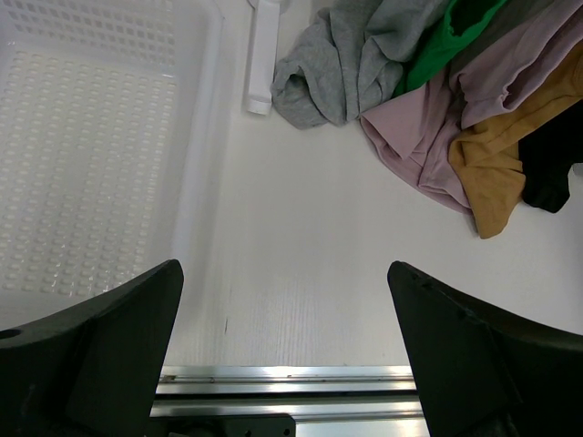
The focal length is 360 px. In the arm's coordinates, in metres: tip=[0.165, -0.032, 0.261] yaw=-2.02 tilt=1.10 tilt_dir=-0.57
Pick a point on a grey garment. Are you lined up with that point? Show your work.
Grey garment: pixel (342, 68)
Going straight down, the gripper lands at: (235, 287)
Offset right in the picture ≈ 0.117 m
Offset up in the picture ≈ 0.272 m
Picture right, in the arm's axes = (cos(yaw), sin(yaw)) = (cos(-2.02), sin(-2.02)) = (-0.434, -0.901)
Picture up, in the arm's axes = (-sin(yaw), cos(yaw)) = (0.901, -0.434)
Move = offset right × picture right + offset up × picture up = 0.117 × (-0.434, -0.901) + 0.272 × (0.901, -0.434) = (0.194, -0.223) m
Goal = tip + move = (0.165, -0.032) + (0.194, -0.223) = (0.359, -0.255) m
Distance to move = √(0.194² + (-0.223)²) = 0.296 m
Lined up (within 0.02 m)? 0.296 ≥ 0.02, so no
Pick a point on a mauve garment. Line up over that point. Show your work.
Mauve garment: pixel (425, 113)
Going straight down, the gripper lands at: (235, 287)
Offset right in the picture ≈ 0.226 m
Offset up in the picture ≈ 0.222 m
Picture right, in the arm's axes = (cos(yaw), sin(yaw)) = (cos(-2.02), sin(-2.02)) = (-0.434, -0.901)
Picture up, in the arm's axes = (-sin(yaw), cos(yaw)) = (0.901, -0.434)
Move = offset right × picture right + offset up × picture up = 0.226 × (-0.434, -0.901) + 0.222 × (0.901, -0.434) = (0.102, -0.300) m
Goal = tip + move = (0.165, -0.032) + (0.102, -0.300) = (0.267, -0.332) m
Distance to move = √(0.102² + (-0.300)²) = 0.317 m
Lined up already (within 0.02 m)? 0.317 ≥ 0.02, so no
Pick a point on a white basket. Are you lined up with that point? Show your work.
White basket: pixel (106, 79)
Going straight down, the gripper lands at: (235, 287)
Offset right in the picture ≈ -0.159 m
Offset up in the picture ≈ 0.231 m
Picture right, in the arm's axes = (cos(yaw), sin(yaw)) = (cos(-2.02), sin(-2.02)) = (-0.434, -0.901)
Picture up, in the arm's axes = (-sin(yaw), cos(yaw)) = (0.901, -0.434)
Move = offset right × picture right + offset up × picture up = -0.159 × (-0.434, -0.901) + 0.231 × (0.901, -0.434) = (0.277, 0.043) m
Goal = tip + move = (0.165, -0.032) + (0.277, 0.043) = (0.442, 0.011) m
Distance to move = √(0.277² + 0.043²) = 0.280 m
Lined up (within 0.02 m)? 0.280 ≥ 0.02, so no
